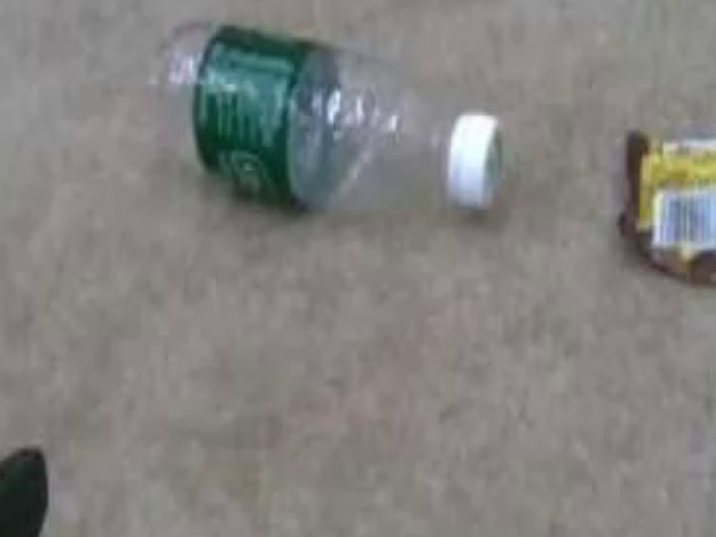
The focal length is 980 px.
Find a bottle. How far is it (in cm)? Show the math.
Location: (322, 122)
Opposite edges: (188, 102), (501, 166)
Size in pixels = √((501 - 188)² + (166 - 102)²) = 319 px
True size ≈ 14.9 cm
Distance = focal length · true size / size in pixels = 980 · 14.9 / 319 = 45.8 cm
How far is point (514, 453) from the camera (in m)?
0.375
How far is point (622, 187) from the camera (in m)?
0.452
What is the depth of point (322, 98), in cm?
45.1
